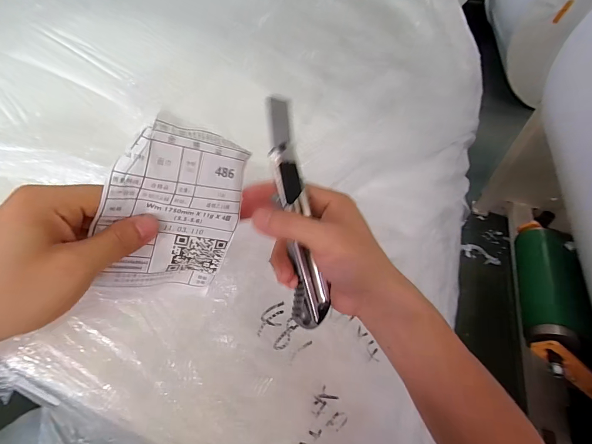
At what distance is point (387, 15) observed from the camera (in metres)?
0.768

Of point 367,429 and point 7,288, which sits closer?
point 7,288

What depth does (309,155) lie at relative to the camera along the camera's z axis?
438 millimetres

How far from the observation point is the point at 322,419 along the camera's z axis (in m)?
0.335

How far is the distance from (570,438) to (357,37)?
1.883 m

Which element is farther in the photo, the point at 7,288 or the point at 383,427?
the point at 383,427

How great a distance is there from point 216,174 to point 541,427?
7.027 feet

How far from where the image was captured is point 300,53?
540 mm

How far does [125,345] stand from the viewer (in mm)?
255

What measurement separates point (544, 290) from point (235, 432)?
1.120 meters

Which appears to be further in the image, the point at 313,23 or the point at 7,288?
the point at 313,23

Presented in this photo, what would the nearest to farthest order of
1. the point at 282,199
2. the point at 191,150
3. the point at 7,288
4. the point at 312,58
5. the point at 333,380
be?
the point at 7,288 → the point at 191,150 → the point at 282,199 → the point at 333,380 → the point at 312,58

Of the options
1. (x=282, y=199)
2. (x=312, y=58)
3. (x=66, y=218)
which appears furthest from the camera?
(x=312, y=58)

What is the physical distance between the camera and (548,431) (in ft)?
5.164

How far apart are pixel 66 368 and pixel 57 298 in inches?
3.45

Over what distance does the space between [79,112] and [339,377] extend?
1.258ft

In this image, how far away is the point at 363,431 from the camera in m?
0.381

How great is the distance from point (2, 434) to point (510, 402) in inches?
73.72

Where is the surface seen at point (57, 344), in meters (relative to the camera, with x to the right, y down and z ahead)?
(-0.167, 0.086, 0.237)

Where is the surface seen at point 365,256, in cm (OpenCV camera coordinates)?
(5.0, 2.5, 24.4)

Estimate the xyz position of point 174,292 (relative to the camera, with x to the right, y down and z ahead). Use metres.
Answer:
(-0.100, 0.058, 0.280)

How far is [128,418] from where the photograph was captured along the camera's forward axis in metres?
0.243

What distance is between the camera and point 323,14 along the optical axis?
0.633 metres
